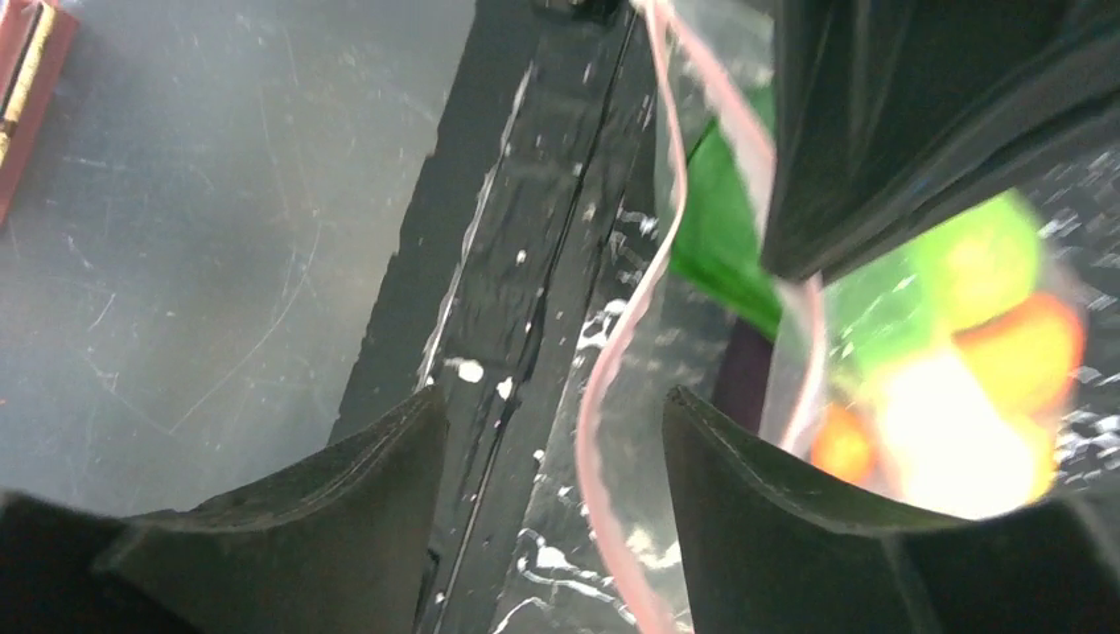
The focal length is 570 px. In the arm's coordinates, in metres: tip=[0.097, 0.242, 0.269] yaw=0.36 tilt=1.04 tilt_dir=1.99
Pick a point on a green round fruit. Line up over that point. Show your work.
Green round fruit: at (974, 258)
Spot straight below the gripper: (590, 408)
Offset right in the image: about 0.180 m
Offset up in the image: about 0.065 m
Image right, in the arm's axes = (cos(yaw), sin(yaw)) = (cos(0.36), sin(0.36)) = (0.936, 0.352)
Image up, in the arm's axes = (-sin(yaw), cos(yaw)) = (-0.352, 0.936)
Move = offset right * image right + offset up * image up = 0.180 * (0.936, 0.352) + 0.065 * (-0.352, 0.936) = (0.146, 0.124) m
New position = tip + move = (0.097, 0.242) + (0.146, 0.124) = (0.243, 0.366) m
Length of the move = sqrt(0.146^2 + 0.124^2) = 0.192 m
Already lined up (within 0.02 m)? 0.192 >= 0.02, so no
